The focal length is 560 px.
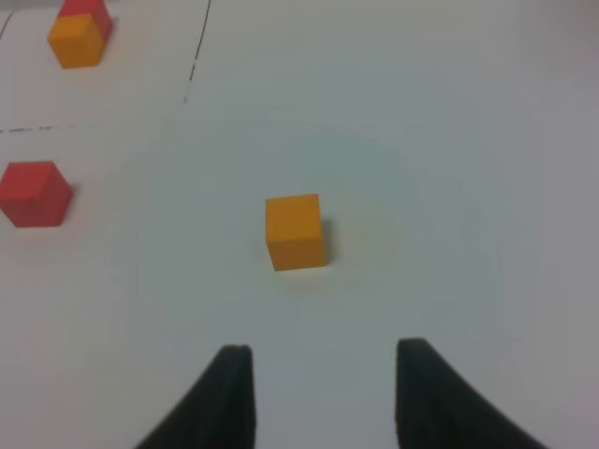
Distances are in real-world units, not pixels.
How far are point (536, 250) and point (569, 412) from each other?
0.386 feet

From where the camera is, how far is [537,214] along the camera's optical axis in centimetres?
42.5

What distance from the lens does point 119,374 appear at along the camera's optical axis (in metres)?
0.383

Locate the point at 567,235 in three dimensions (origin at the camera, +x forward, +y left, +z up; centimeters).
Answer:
(41.1, -19.5, -0.5)

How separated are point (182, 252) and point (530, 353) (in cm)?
25.9

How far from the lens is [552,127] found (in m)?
0.481

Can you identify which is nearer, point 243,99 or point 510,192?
point 510,192

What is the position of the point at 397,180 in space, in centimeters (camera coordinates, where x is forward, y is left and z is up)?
(46.4, -8.2, 4.0)

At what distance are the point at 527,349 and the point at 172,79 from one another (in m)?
0.425

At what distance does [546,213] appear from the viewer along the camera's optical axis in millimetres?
425

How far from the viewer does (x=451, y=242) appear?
16.48 inches

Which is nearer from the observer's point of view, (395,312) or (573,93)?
(395,312)

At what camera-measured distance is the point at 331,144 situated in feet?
1.640

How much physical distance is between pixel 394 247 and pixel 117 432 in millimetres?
227

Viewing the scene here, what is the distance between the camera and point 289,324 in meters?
0.391

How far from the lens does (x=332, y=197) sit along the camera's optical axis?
46.0 centimetres

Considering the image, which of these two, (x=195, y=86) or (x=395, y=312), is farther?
(x=195, y=86)
